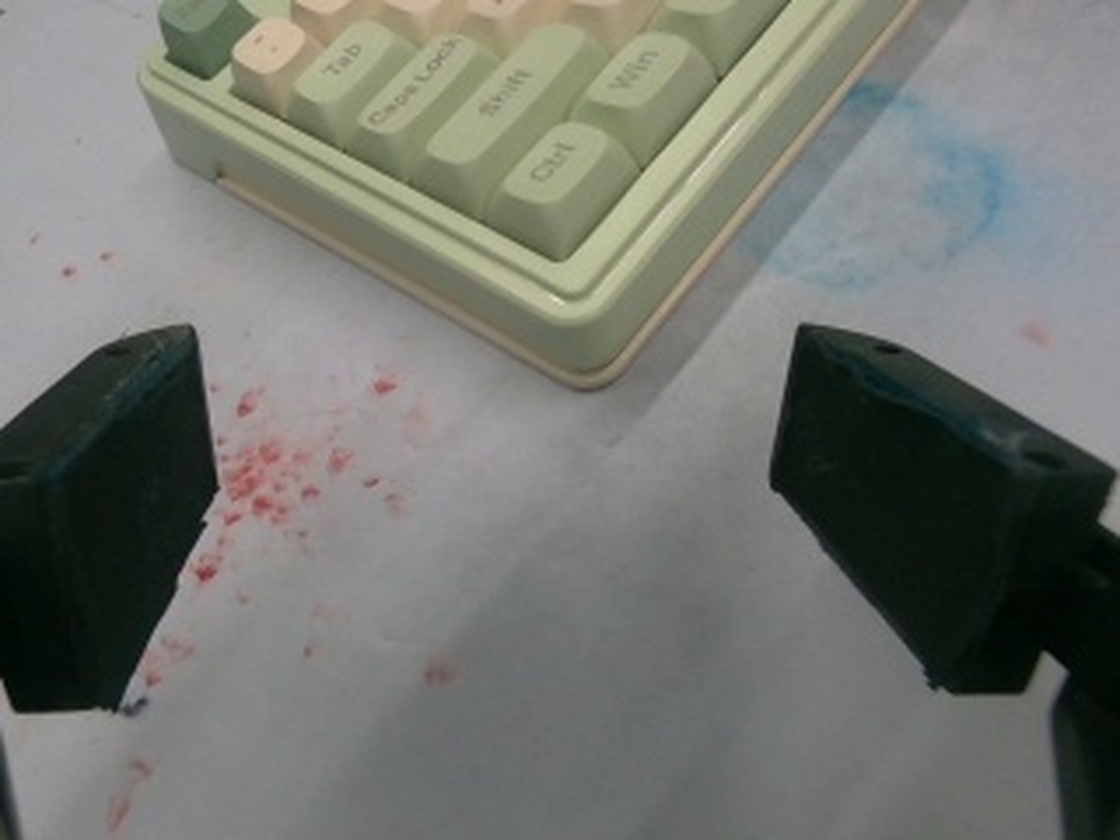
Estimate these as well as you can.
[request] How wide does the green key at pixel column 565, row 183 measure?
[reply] about 2.2 cm
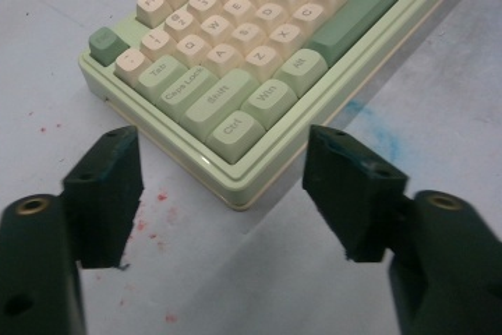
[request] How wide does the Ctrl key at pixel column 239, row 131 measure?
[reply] about 2.2 cm
